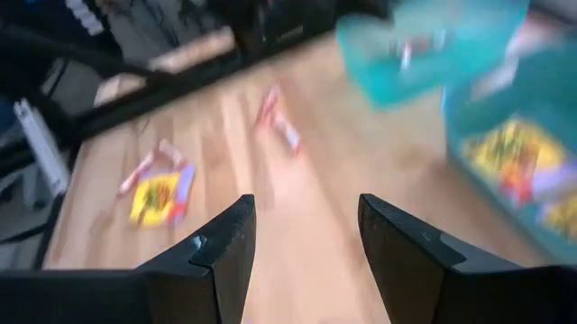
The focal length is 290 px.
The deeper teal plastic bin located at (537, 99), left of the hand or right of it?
Confirmed: right.
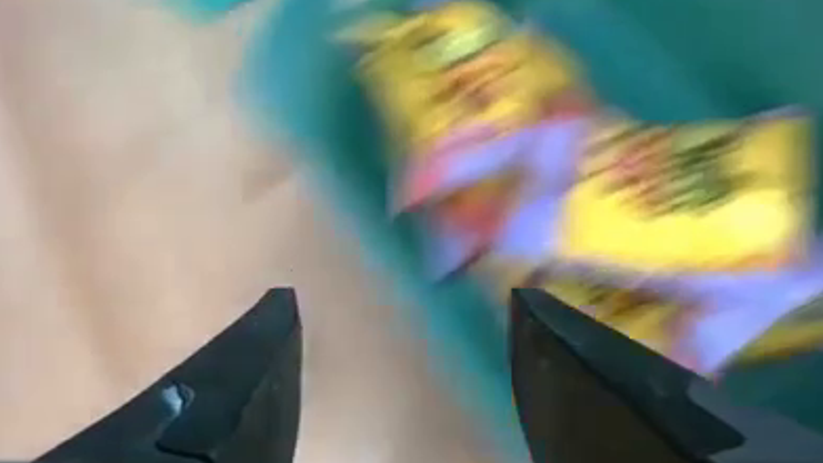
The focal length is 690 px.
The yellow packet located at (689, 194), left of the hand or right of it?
Confirmed: right.
